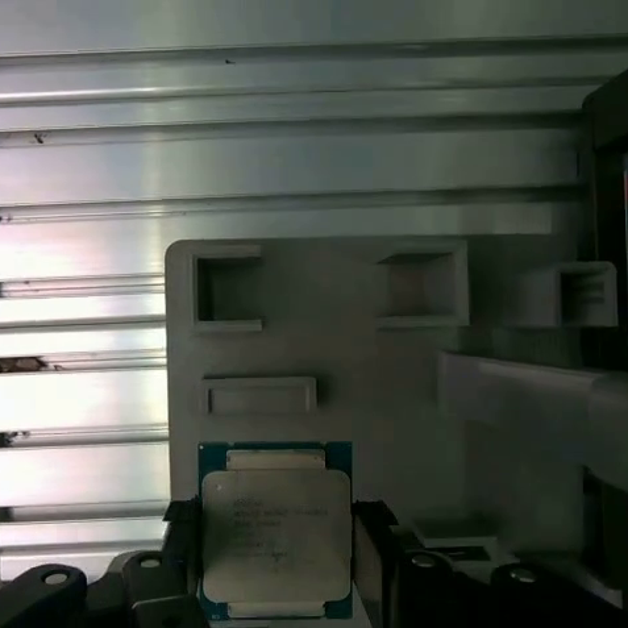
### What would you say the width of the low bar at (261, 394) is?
Roughly 17 millimetres

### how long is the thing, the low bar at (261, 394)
Roughly 55 millimetres

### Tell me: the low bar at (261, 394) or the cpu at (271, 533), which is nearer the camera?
The cpu

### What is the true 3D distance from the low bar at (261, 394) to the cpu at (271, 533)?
Roughly 116 millimetres

